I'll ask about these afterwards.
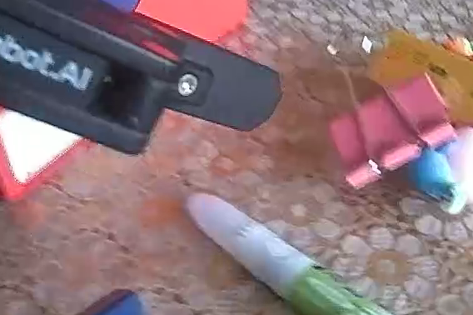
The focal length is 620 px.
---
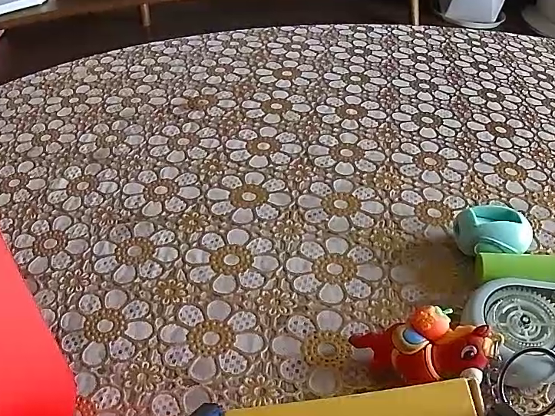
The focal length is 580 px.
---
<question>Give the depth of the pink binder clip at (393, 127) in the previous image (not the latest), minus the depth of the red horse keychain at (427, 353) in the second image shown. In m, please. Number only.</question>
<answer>0.046</answer>
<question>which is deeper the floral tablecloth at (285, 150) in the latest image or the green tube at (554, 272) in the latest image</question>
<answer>floral tablecloth</answer>
